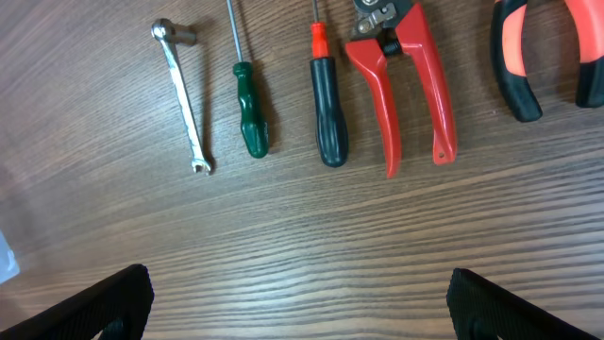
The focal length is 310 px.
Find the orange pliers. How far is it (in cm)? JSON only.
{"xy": [384, 14], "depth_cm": 18.7}
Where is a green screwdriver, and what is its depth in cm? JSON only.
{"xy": [255, 127], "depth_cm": 23.0}
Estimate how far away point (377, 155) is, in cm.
22.2
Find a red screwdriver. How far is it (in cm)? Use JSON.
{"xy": [332, 131], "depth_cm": 21.1}
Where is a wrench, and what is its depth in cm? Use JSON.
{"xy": [171, 33], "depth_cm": 22.5}
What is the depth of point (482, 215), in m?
0.208
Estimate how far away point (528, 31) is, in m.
0.175
